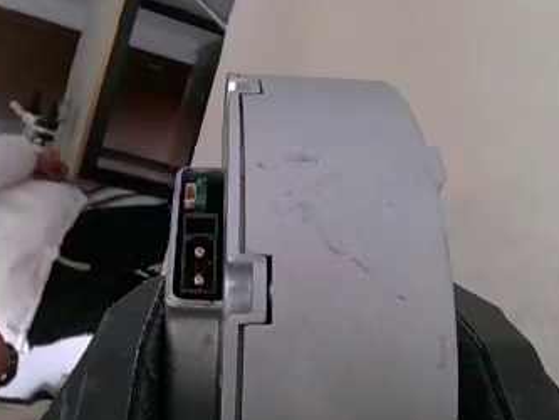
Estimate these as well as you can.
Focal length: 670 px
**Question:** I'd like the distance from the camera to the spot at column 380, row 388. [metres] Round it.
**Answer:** 0.07

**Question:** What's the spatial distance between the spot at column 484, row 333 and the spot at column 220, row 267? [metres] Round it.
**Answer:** 0.03

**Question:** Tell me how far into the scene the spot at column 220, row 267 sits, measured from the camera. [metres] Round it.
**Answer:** 0.08

